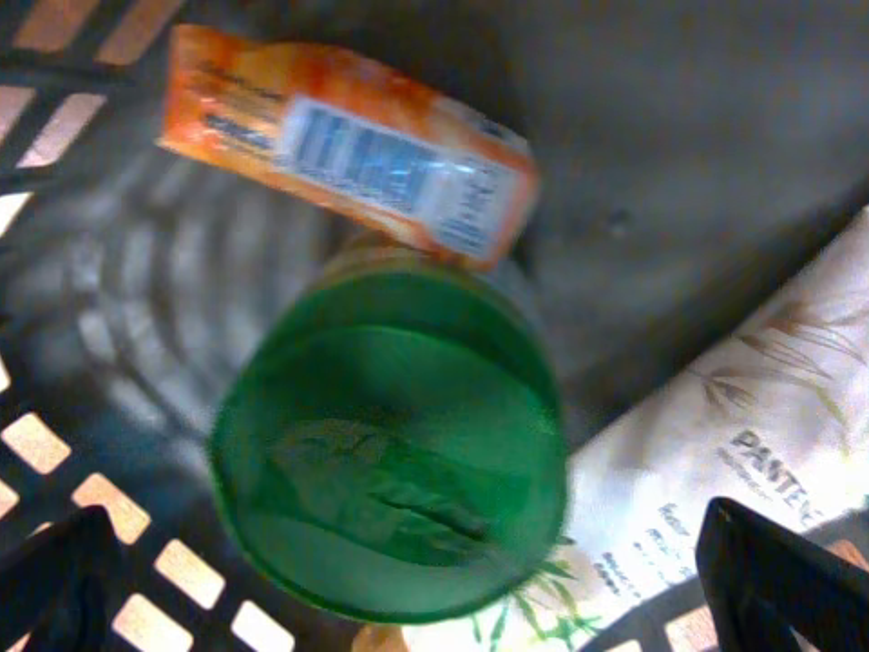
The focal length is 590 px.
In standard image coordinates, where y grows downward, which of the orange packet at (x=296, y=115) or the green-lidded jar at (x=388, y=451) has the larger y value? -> the green-lidded jar
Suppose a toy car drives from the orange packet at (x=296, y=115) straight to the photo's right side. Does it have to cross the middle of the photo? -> yes
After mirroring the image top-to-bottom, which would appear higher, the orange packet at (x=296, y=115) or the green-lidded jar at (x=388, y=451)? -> the green-lidded jar
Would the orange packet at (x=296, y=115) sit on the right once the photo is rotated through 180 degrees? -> yes
